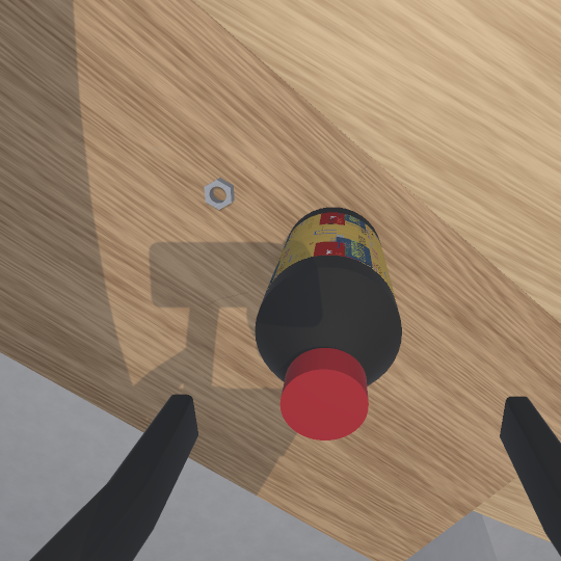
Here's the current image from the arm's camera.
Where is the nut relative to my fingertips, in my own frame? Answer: Left 8.5 centimetres; up 2.9 centimetres; forward 17.0 centimetres
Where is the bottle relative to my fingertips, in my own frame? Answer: Left 0.8 centimetres; up 0.4 centimetres; forward 4.8 centimetres
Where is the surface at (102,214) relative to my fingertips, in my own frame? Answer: Left 16.0 centimetres; up 1.7 centimetres; forward 17.5 centimetres
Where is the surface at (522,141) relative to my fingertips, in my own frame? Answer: Right 10.5 centimetres; up 6.2 centimetres; forward 17.9 centimetres
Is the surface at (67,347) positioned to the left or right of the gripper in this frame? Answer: Left
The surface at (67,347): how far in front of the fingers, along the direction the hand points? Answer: 17.7 centimetres
